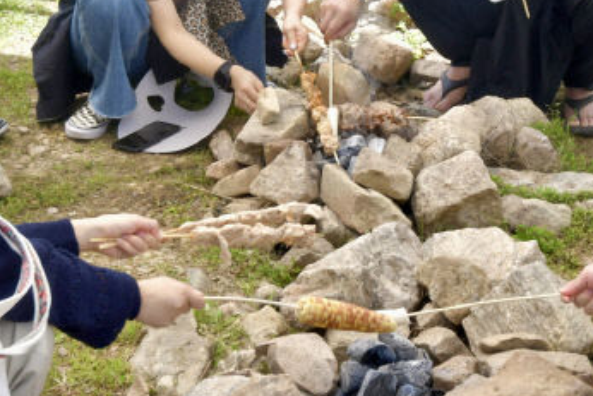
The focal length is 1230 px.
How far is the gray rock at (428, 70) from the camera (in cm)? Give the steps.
Edge pixels: (439, 56), (415, 85)
True size ≈ 14.7 cm
Apparent size = √((439 − 415)² + (85 − 56)²) = 38 px
Distance from the camera = focal length × true size ÷ apparent size = 1230 × 14.7 ÷ 38 = 475.8 cm
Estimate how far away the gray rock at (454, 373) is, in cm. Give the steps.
Edge pixels: (433, 384), (477, 362)
True size ≈ 11.8 cm
Apparent size = √((477 − 433)² + (384 − 362)²) = 49 px
Distance from the camera = focal length × true size ÷ apparent size = 1230 × 11.8 ÷ 49 = 296.2 cm
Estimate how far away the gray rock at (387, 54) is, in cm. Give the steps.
Edge pixels: (351, 57), (415, 57)
True size ≈ 24.5 cm
Apparent size = 415 − 351 = 64 px
Distance from the camera = focal length × true size ÷ apparent size = 1230 × 24.5 ÷ 64 = 470.9 cm
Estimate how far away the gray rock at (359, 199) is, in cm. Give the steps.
Edge pixels: (321, 170), (409, 228)
True size ≈ 30.7 cm
Apparent size = √((409 − 321)² + (228 − 170)²) = 105 px
Distance from the camera = focal length × true size ÷ apparent size = 1230 × 30.7 ÷ 105 = 359.6 cm
